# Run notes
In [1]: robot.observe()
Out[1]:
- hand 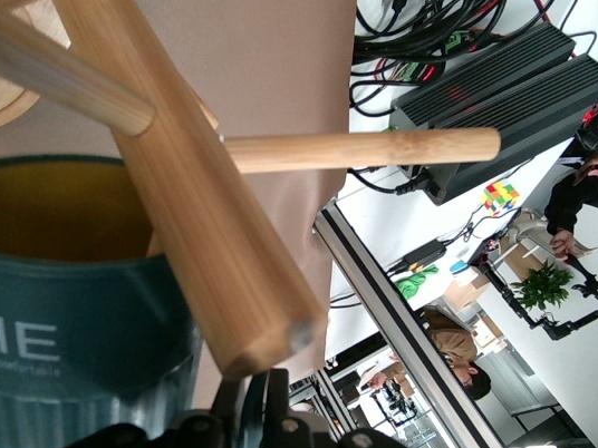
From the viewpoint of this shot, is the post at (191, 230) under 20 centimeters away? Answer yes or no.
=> yes
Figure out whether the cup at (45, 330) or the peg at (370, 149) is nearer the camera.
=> the cup
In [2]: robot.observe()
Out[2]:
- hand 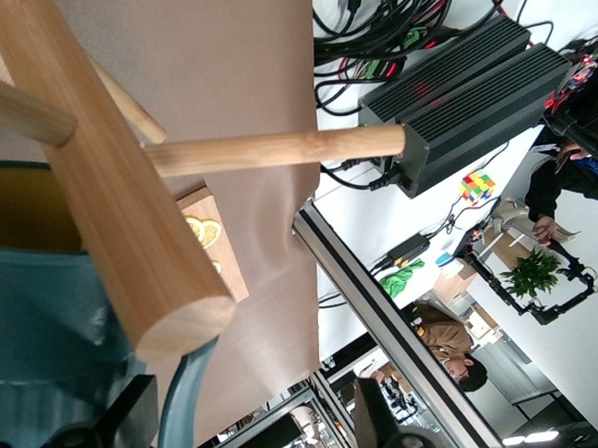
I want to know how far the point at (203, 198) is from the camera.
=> about 51.0 centimeters
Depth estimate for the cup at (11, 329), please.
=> about 10.7 centimeters
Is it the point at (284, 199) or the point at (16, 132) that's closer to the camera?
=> the point at (16, 132)
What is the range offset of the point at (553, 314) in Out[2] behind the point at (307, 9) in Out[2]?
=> about 109.7 centimeters
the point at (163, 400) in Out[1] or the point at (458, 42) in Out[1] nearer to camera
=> the point at (163, 400) in Out[1]
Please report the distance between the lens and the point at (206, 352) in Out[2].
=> about 13.4 centimeters
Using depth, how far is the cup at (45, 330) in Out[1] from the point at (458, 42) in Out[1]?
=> about 53.9 centimeters
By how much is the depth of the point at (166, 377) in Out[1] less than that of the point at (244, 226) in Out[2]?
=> 49.8 centimeters
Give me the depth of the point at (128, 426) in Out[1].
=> about 10.9 centimeters
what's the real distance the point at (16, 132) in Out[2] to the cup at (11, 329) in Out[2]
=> about 5.0 centimeters
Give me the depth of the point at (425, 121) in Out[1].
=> about 55.7 centimeters
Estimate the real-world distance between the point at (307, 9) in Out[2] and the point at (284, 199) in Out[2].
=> about 27.0 centimeters
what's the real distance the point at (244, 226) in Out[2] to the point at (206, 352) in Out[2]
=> about 48.9 centimeters
